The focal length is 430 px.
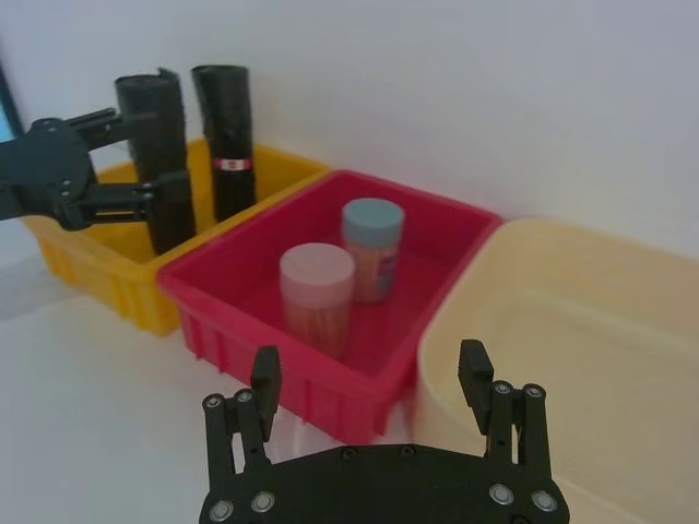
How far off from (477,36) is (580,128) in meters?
0.11

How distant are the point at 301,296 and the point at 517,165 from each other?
0.22 m

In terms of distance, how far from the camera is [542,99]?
1.084 feet

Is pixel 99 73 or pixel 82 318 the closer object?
pixel 82 318

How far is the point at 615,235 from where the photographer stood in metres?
0.34

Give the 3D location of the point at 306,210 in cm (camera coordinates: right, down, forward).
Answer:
(-4.3, -5.0, 41.1)

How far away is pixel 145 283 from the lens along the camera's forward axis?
0.958 feet

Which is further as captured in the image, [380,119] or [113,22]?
[113,22]

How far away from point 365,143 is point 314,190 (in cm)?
7.8

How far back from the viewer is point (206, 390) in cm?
29.5

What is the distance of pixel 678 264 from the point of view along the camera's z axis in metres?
0.32

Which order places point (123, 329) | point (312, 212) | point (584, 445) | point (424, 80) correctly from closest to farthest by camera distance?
point (584, 445), point (123, 329), point (424, 80), point (312, 212)

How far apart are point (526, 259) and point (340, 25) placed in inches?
10.87

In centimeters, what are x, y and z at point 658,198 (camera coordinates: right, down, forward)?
(22.9, -4.8, 31.7)

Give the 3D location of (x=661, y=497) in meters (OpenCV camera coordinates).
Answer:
(0.182, 0.139, 0.250)

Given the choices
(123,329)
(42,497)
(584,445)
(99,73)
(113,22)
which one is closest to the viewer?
(42,497)

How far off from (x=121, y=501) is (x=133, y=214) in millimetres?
163

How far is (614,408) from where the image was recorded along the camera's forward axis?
29.9cm

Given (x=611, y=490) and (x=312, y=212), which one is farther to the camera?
(x=312, y=212)

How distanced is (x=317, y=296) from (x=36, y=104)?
0.76m

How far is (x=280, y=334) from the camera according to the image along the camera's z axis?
249 mm

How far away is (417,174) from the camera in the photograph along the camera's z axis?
42.4cm

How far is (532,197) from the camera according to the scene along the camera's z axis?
0.37m
